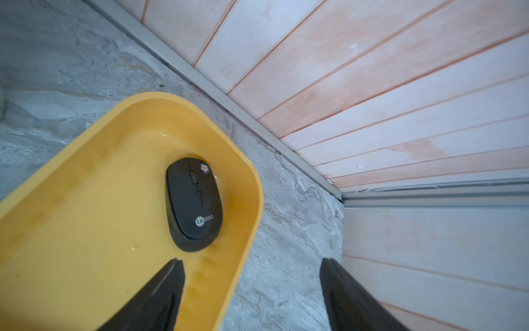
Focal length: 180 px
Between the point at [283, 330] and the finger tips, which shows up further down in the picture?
the point at [283, 330]

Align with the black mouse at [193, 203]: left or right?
left

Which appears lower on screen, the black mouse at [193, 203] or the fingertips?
the fingertips

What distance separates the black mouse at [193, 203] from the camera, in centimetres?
19.7

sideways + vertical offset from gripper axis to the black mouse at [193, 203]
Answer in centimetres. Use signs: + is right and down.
(-6.6, 3.6)

